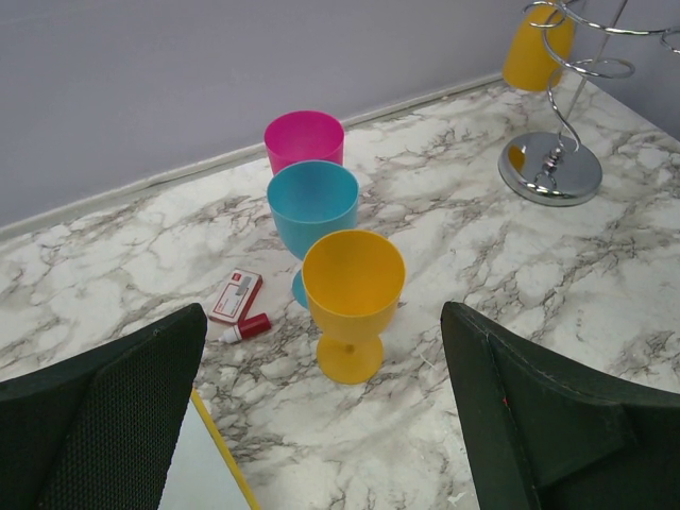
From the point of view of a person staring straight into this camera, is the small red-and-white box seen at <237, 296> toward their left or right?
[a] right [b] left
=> a
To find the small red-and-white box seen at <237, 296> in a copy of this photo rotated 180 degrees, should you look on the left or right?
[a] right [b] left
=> a
